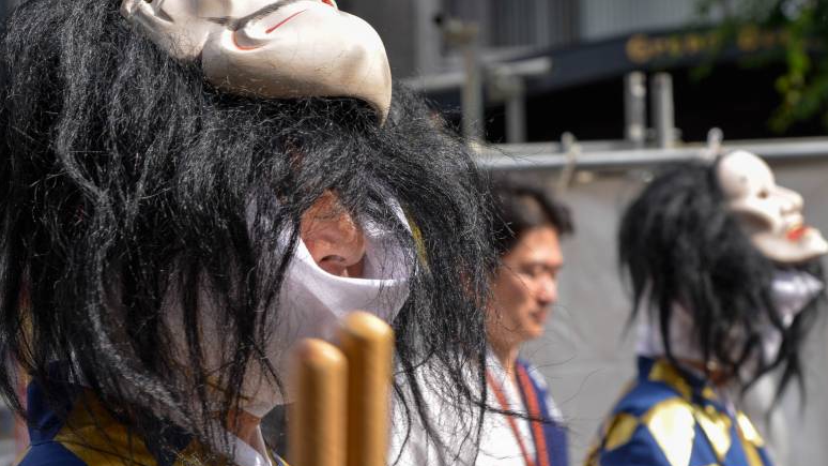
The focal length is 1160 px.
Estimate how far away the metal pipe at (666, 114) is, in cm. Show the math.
Edge pixels: (659, 72), (667, 148)
True span ≈ 23.2 cm
Span in the image = √((667 - 659)² + (148 - 72)²) = 76 px
Distance from the camera = focal length · true span / span in the image = 1160 · 23.2 / 76 = 354.1 cm
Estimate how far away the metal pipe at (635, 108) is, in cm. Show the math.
Edge pixels: (636, 71), (635, 145)
True span ≈ 23.2 cm
Span in the image = √((636 - 635)² + (145 - 71)²) = 74 px
Distance from the camera = focal length · true span / span in the image = 1160 · 23.2 / 74 = 363.7 cm
